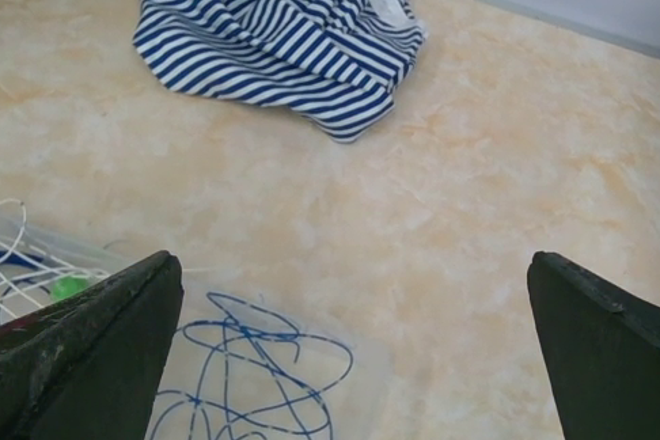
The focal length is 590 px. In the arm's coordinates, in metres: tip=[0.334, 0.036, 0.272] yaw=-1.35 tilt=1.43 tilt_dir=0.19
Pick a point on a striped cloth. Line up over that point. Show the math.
Striped cloth: pixel (279, 26)
Going straight down, the gripper lands at: (287, 430)
Error right in the picture ≈ -0.033 m
Error up in the picture ≈ 0.284 m
Picture right, in the arm's axes = (cos(yaw), sin(yaw)) = (cos(-1.35), sin(-1.35)) = (0.219, -0.976)
Picture up, in the arm's axes = (-sin(yaw), cos(yaw)) = (0.976, 0.219)
Move = error right × picture right + error up × picture up = -0.033 × (0.219, -0.976) + 0.284 × (0.976, 0.219) = (0.270, 0.094) m
Goal = tip + move = (0.334, 0.036) + (0.270, 0.094) = (0.604, 0.130) m
Length of the move = √(0.270² + 0.094²) = 0.286 m
Lined up before the move (within 0.02 m)? 0.286 ≥ 0.02, so no
